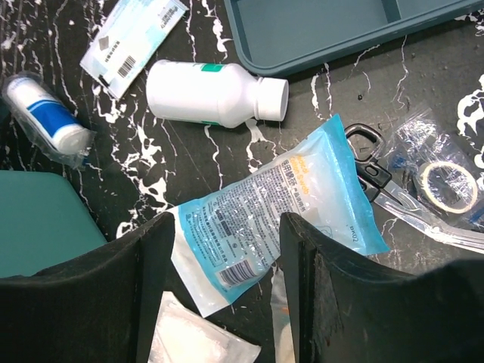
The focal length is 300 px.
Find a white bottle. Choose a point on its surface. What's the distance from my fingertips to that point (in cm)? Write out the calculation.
Where the fingertips would meet: at (226, 217), depth ~ 14.9 cm
White bottle: at (193, 92), depth ~ 20.6 cm
Ahead = object depth - fingertip depth = 20.6 - 14.9 = 5.7 cm
Right of the fingertips ~ -2.6 cm
Down from the fingertips ~ -8.0 cm
Straight-line distance = sqrt(ahead**2 + right**2 + down**2) = sqrt(5.7**2 + (-2.6)**2 + (-8.0)**2) = 10.2 cm
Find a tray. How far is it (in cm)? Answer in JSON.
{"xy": [283, 37], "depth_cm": 23.0}
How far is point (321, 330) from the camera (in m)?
0.080
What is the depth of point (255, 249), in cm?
21.5
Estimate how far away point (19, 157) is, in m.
0.303
